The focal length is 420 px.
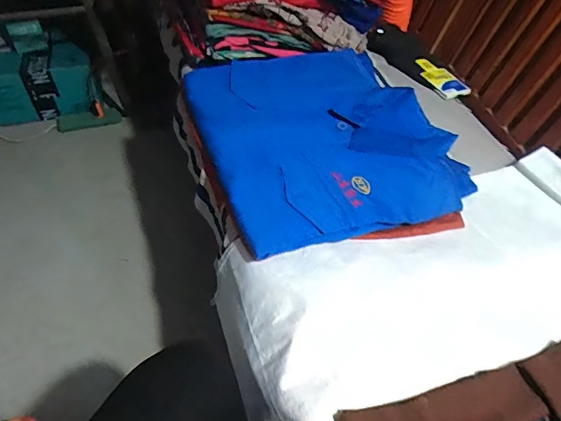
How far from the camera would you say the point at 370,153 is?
2.049 ft

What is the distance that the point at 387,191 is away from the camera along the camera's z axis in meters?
0.574

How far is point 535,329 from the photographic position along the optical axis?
0.506m

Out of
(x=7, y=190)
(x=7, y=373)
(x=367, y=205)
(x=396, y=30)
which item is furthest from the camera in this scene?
(x=7, y=190)

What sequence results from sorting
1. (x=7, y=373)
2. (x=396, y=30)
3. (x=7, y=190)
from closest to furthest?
(x=7, y=373), (x=396, y=30), (x=7, y=190)

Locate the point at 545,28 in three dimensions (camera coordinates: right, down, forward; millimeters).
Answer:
(398, -273, 666)

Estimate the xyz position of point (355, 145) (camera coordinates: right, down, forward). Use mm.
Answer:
(109, -95, 633)

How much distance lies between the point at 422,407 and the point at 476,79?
0.591 meters

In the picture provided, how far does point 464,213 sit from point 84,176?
1.007 meters

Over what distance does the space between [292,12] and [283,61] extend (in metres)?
0.080

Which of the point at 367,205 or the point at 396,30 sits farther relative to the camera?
the point at 396,30

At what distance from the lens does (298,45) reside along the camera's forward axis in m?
0.725

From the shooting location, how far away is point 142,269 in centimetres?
88.8

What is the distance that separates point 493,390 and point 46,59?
116.4 cm

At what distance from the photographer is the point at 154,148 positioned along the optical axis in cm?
135.7

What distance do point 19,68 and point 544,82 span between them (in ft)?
3.788

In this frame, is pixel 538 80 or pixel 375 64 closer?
pixel 538 80

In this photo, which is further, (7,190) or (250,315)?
(7,190)

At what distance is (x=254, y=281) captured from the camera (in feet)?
1.652

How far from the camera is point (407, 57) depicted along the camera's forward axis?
2.713ft

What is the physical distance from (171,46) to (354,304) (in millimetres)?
609

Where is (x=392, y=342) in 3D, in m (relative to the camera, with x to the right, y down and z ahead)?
(0.124, 0.146, 0.479)

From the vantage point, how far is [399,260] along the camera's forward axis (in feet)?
1.771
